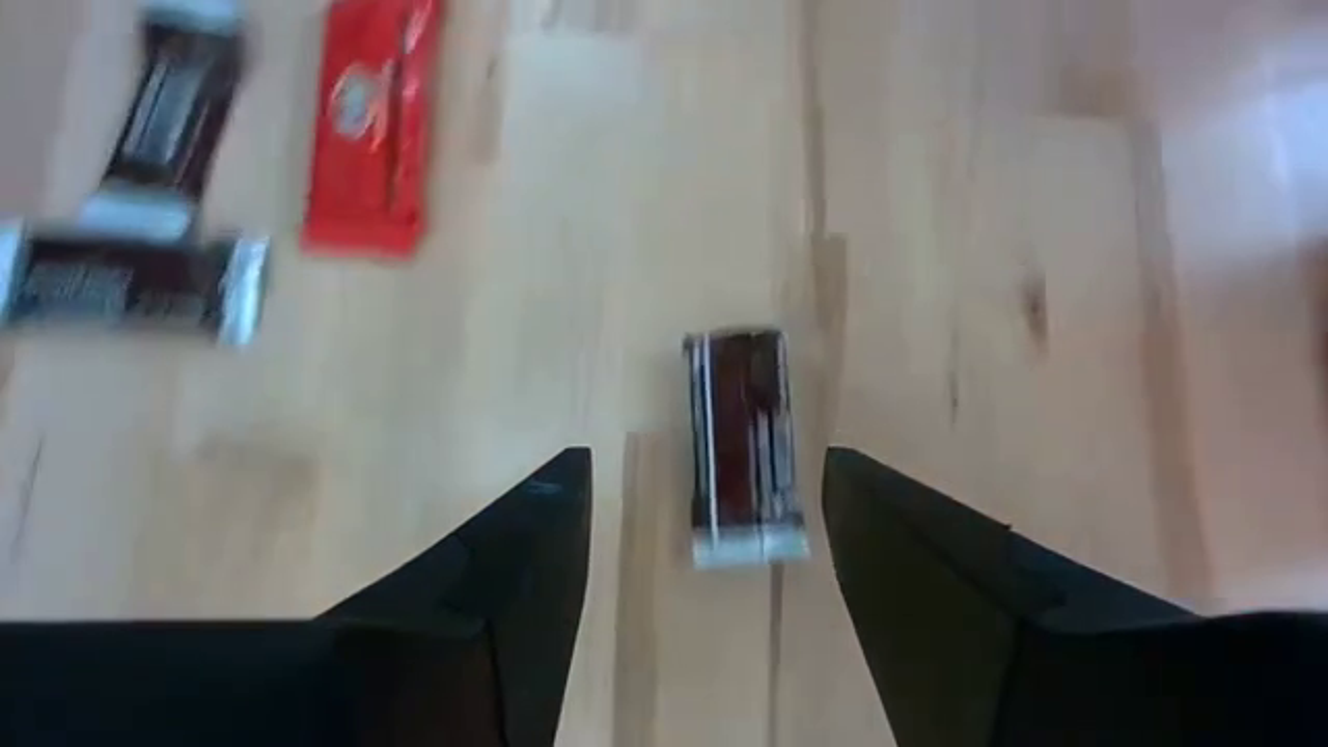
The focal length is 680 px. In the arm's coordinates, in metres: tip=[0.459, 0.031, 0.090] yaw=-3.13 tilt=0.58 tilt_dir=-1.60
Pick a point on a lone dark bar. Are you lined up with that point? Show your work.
Lone dark bar: pixel (745, 440)
Where the gripper would land: (690, 500)
Offset right in the picture ≈ 0.015 m
Offset up in the picture ≈ 0.017 m
Picture right, in the arm's axes = (cos(yaw), sin(yaw)) = (cos(-3.13), sin(-3.13)) = (-1.000, -0.012)
Picture up, in the arm's axes = (-sin(yaw), cos(yaw)) = (0.012, -1.000)
Move = offset right * picture right + offset up * picture up = 0.015 * (-1.000, -0.012) + 0.017 * (0.012, -1.000) = (-0.015, -0.017) m
New position = tip + move = (0.459, 0.031) + (-0.015, -0.017) = (0.444, 0.014) m
Distance to move = sqrt((-0.015)^2 + (-0.017)^2) = 0.023 m
Lined up (within 0.02 m)? 0.023 >= 0.02, so no
